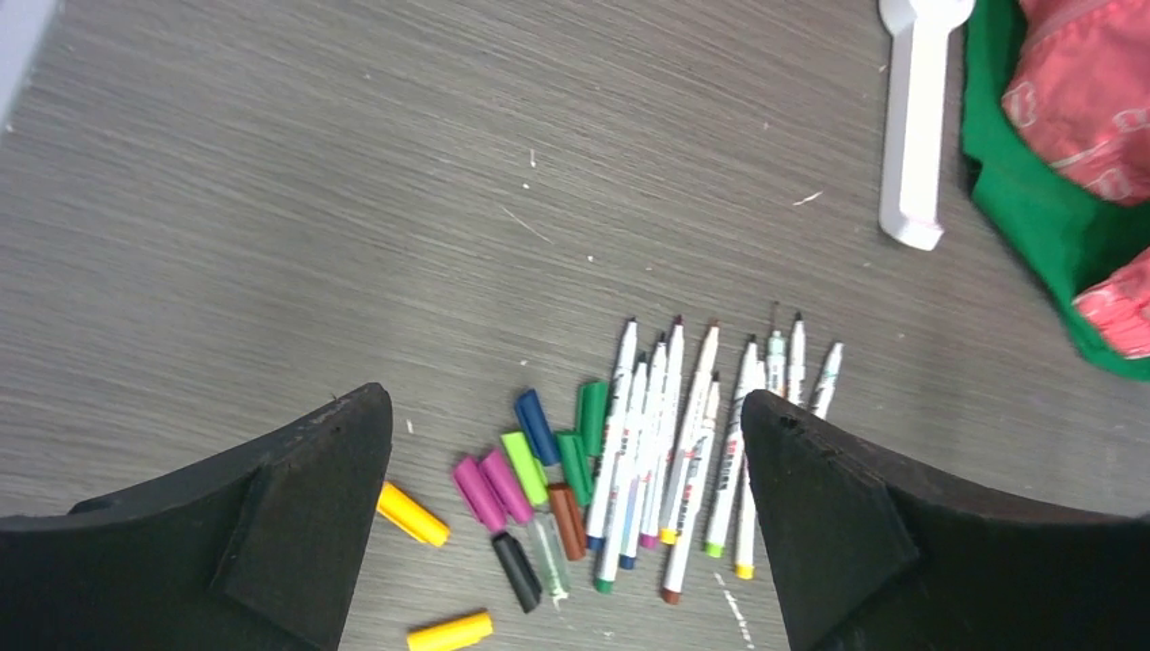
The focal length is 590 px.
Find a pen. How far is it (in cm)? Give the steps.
Pixel: (620, 380)
Edges: (591, 548), (632, 318)
Size in pixels = sqrt((632 - 591)^2 + (548 - 318)^2) = 234 px
Actual size: about 12.9 cm
Depth = focal length * actual size / size in pixels = 590 * 12.9 / 234 = 32.5 cm
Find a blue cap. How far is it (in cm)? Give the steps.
Pixel: (529, 410)
Edges: (523, 395), (551, 464)
Size in pixels = sqrt((551 - 523)^2 + (464 - 395)^2) = 74 px
Actual size: about 4.0 cm
Depth = focal length * actual size / size in pixels = 590 * 4.0 / 74 = 31.9 cm
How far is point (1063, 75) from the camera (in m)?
0.394
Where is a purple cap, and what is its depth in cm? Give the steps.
Pixel: (468, 478)
Edges: (460, 463), (498, 531)
Size in pixels = sqrt((498 - 460)^2 + (531 - 463)^2) = 78 px
Actual size: about 4.1 cm
Depth = focal length * actual size / size in pixels = 590 * 4.1 / 78 = 31.0 cm
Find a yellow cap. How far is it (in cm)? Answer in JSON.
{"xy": [396, 507], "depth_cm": 29.2}
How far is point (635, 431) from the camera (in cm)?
33.0
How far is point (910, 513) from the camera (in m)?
0.074
